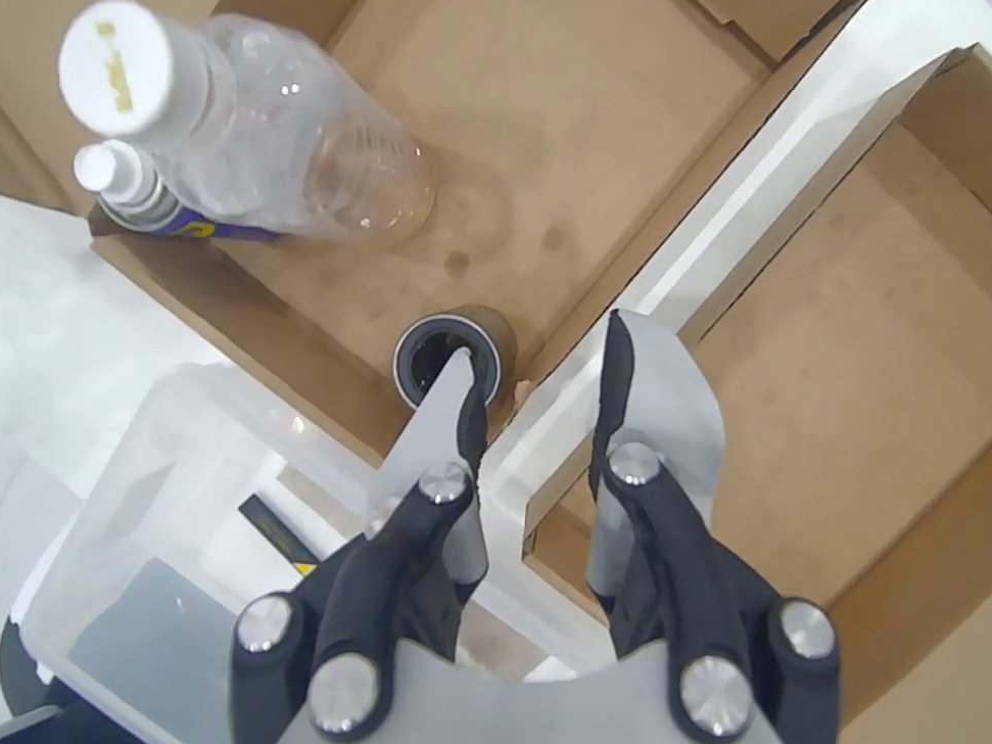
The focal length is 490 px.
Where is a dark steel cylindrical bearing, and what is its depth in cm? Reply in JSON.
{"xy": [430, 340], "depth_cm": 22.6}
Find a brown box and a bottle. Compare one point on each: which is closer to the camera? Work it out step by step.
Brown box: pixel (947, 363), depth ≈ 28.7 cm
Bottle: pixel (248, 120), depth ≈ 12.9 cm
Compare the depths: 12.9 < 28.7
Closer: bottle
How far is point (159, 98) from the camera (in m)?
0.10
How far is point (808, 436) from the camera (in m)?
0.30
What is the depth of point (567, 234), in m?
0.28
